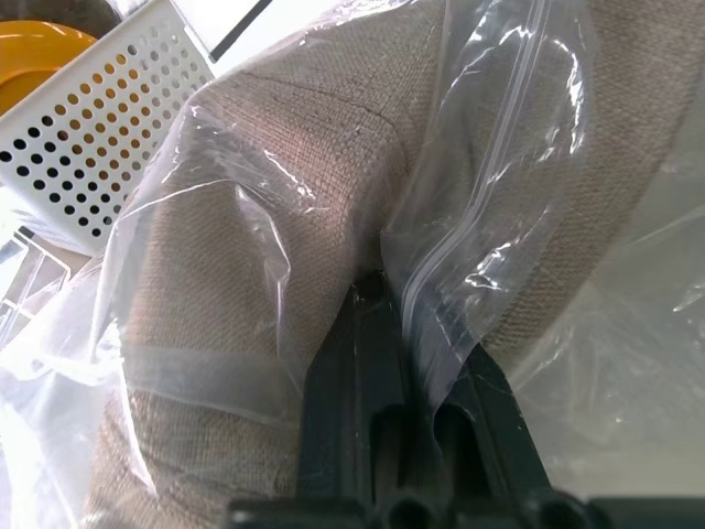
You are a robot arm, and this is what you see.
[request] How far away from the viewer does point <419, 368> sit?
[reply] 71 millimeters
[request] Tell me how far into the scene point <274, 122> sits, measured from the camera.
[reply] 89 millimeters
[request] Say the depth of point <99, 96>.
[reply] 429 millimeters
[request] What's the camera depth reading for point <225, 183>?
[reply] 94 millimeters
[request] What depth does the camera see point <80, 143> at?
[reply] 422 millimeters
[request] How far away from the viewer does point <636, 108> sit?
[reply] 78 millimeters
